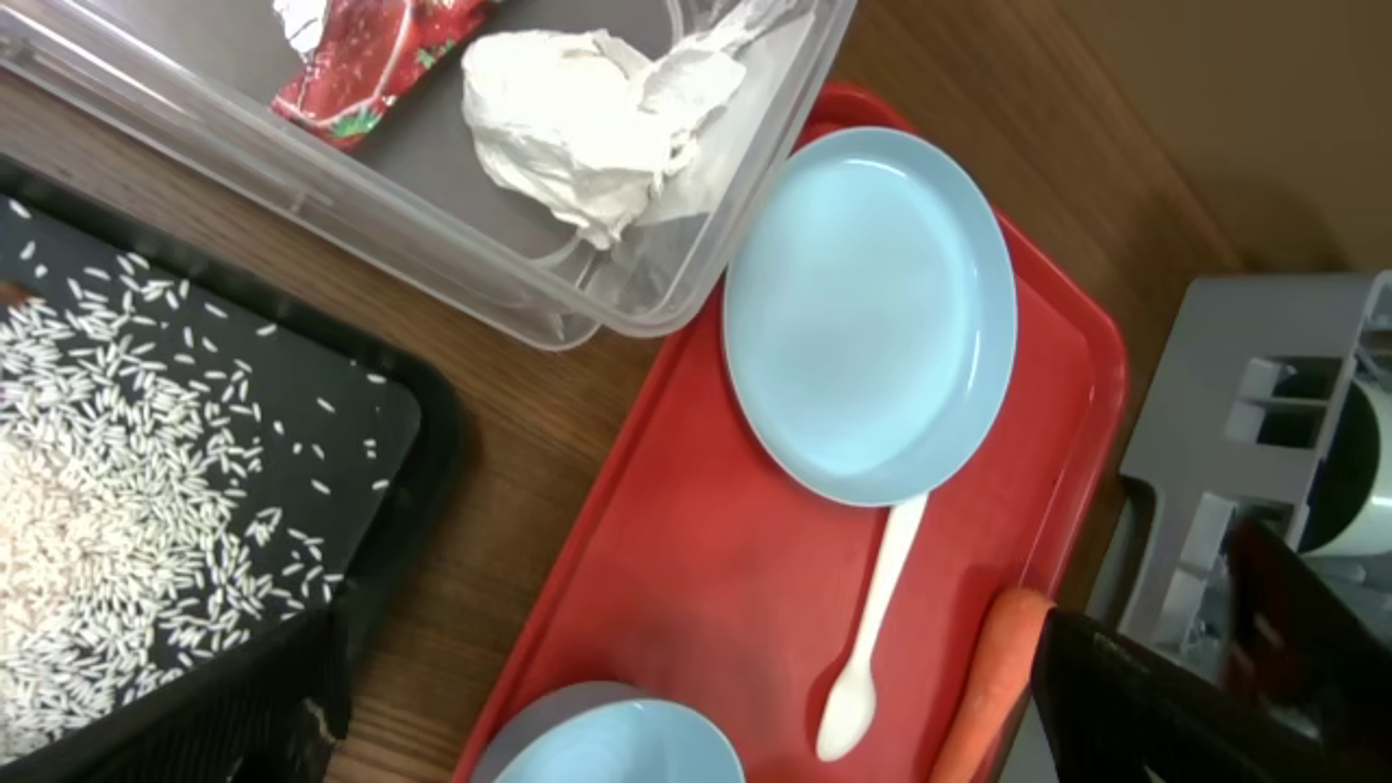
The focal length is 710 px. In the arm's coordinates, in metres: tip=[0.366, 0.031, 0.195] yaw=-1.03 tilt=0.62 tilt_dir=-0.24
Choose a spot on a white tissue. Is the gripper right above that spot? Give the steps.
White tissue: pixel (588, 116)
Spot straight below the gripper: (462, 463)
Error right in the image ≈ 0.033 m
Error up in the image ≈ 0.123 m
Image right, in the arm's axes = (cos(yaw), sin(yaw)) = (cos(-1.03), sin(-1.03)) = (0.515, -0.857)
Image up, in the arm's axes = (-sin(yaw), cos(yaw)) = (0.857, 0.515)
Move = error right * image right + error up * image up = 0.033 * (0.515, -0.857) + 0.123 * (0.857, 0.515) = (0.122, 0.035) m
New position = tip + move = (0.366, 0.031) + (0.122, 0.035) = (0.488, 0.066) m
Distance to move = sqrt(0.122^2 + 0.035^2) = 0.127 m
Lined up (within 0.02 m)? 0.127 >= 0.02, so no
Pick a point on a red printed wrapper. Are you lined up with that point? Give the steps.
Red printed wrapper: pixel (388, 35)
Spot straight below the gripper: (462, 463)
Error right in the image ≈ -0.028 m
Error up in the image ≈ 0.153 m
Image right, in the arm's axes = (cos(yaw), sin(yaw)) = (cos(-1.03), sin(-1.03)) = (0.515, -0.857)
Image up, in the arm's axes = (-sin(yaw), cos(yaw)) = (0.857, 0.515)
Move = error right * image right + error up * image up = -0.028 * (0.515, -0.857) + 0.153 * (0.857, 0.515) = (0.117, 0.103) m
New position = tip + move = (0.366, 0.031) + (0.117, 0.103) = (0.483, 0.134) m
Distance to move = sqrt(0.117^2 + 0.103^2) = 0.156 m
Lined up (within 0.02 m)? 0.156 >= 0.02, so no
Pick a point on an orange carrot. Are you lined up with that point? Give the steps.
Orange carrot: pixel (997, 677)
Spot straight below the gripper: (462, 463)
Error right in the image ≈ 0.285 m
Error up in the image ≈ -0.135 m
Image right, in the arm's axes = (cos(yaw), sin(yaw)) = (cos(-1.03), sin(-1.03)) = (0.515, -0.857)
Image up, in the arm's axes = (-sin(yaw), cos(yaw)) = (0.857, 0.515)
Move = error right * image right + error up * image up = 0.285 * (0.515, -0.857) + (-0.135) * (0.857, 0.515) = (0.031, -0.314) m
New position = tip + move = (0.366, 0.031) + (0.031, -0.314) = (0.397, -0.283) m
Distance to move = sqrt(0.031^2 + (-0.314)^2) = 0.316 m
Lined up (within 0.02 m)? 0.316 >= 0.02, so no
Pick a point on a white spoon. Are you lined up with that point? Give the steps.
White spoon: pixel (849, 716)
Spot straight below the gripper: (462, 463)
Error right in the image ≈ 0.191 m
Error up in the image ≈ -0.143 m
Image right, in the arm's axes = (cos(yaw), sin(yaw)) = (cos(-1.03), sin(-1.03)) = (0.515, -0.857)
Image up, in the arm's axes = (-sin(yaw), cos(yaw)) = (0.857, 0.515)
Move = error right * image right + error up * image up = 0.191 * (0.515, -0.857) + (-0.143) * (0.857, 0.515) = (-0.024, -0.237) m
New position = tip + move = (0.366, 0.031) + (-0.024, -0.237) = (0.342, -0.206) m
Distance to move = sqrt((-0.024)^2 + (-0.237)^2) = 0.238 m
Lined up (within 0.02 m)? 0.238 >= 0.02, so no
